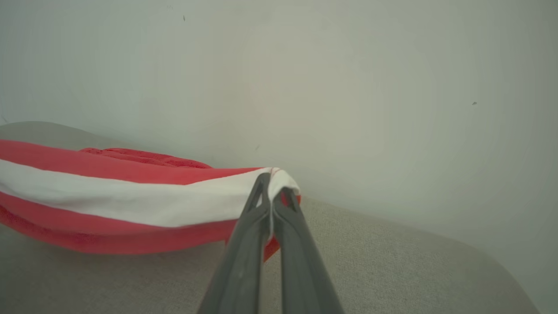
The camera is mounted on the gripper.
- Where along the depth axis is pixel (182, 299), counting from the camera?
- 19.1 cm
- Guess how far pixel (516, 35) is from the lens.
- 31.7 cm
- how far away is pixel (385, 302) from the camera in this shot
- 21.9 cm
